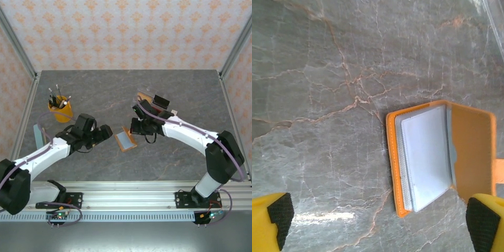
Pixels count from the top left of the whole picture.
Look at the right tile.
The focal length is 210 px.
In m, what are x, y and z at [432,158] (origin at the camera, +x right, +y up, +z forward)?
(0.055, -0.033, 0.208)

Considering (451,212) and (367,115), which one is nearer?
(367,115)

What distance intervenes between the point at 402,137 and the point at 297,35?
0.12 metres

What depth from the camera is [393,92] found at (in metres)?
0.19

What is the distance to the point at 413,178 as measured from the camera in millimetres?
200

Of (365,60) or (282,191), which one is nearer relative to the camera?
(282,191)

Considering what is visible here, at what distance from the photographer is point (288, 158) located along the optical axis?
0.14 meters

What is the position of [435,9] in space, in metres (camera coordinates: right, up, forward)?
(0.058, 0.118, 0.208)

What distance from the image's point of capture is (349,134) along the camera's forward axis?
170mm

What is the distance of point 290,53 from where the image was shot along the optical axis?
139mm

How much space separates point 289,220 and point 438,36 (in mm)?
210

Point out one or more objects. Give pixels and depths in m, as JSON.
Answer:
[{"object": "card holder", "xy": [473, 152], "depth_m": 0.182}]

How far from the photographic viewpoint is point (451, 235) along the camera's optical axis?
26.5 centimetres

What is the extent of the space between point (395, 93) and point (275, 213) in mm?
141

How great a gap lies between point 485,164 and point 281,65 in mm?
171

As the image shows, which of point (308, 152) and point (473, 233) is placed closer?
point (473, 233)

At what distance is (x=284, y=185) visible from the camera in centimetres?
14.5

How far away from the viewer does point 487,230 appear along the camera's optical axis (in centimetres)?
7.7
